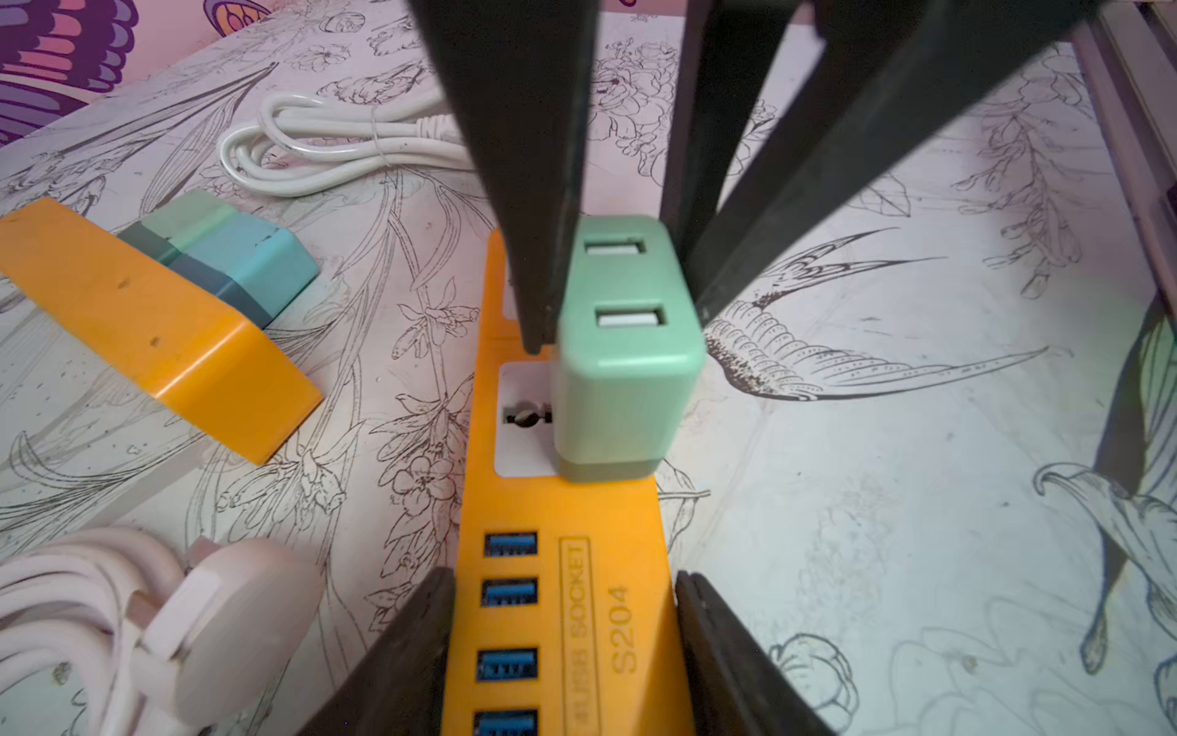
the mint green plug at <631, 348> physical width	26 mm
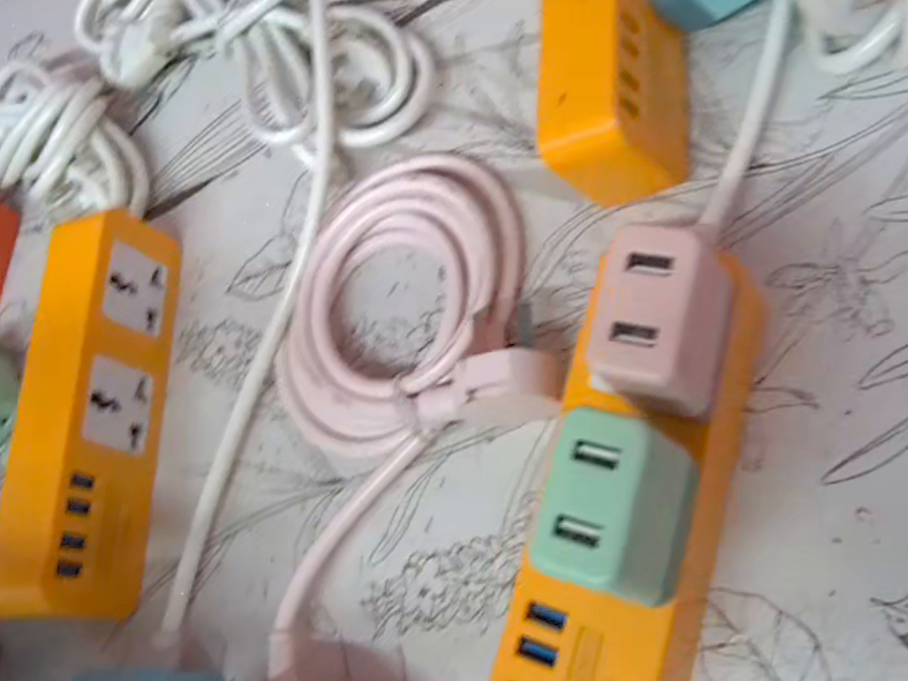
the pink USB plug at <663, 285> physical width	35 mm
